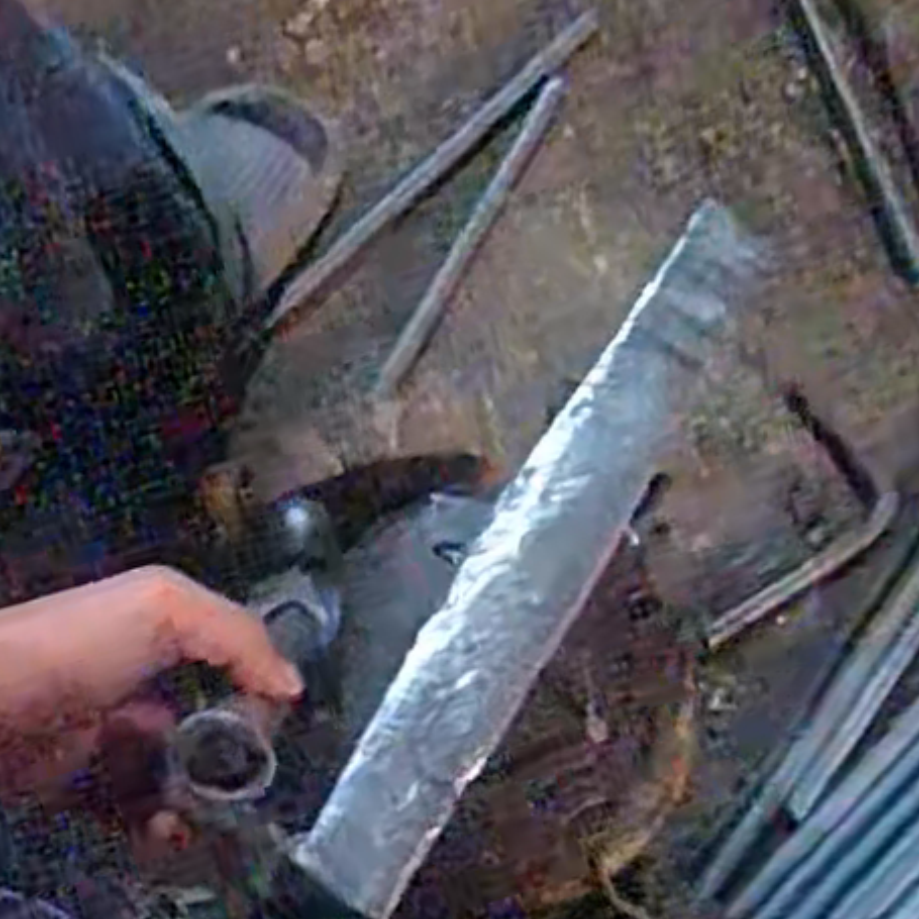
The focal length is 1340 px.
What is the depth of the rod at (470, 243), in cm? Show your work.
Edge pixels: (563, 77), (377, 407)
Physical size ≈ 24.2 cm
Apparent size = √((563 - 377)² + (407 - 77)²) = 379 px
Depth = focal length × physical size / apparent size = 1340 × 24.2 / 379 = 85.6 cm
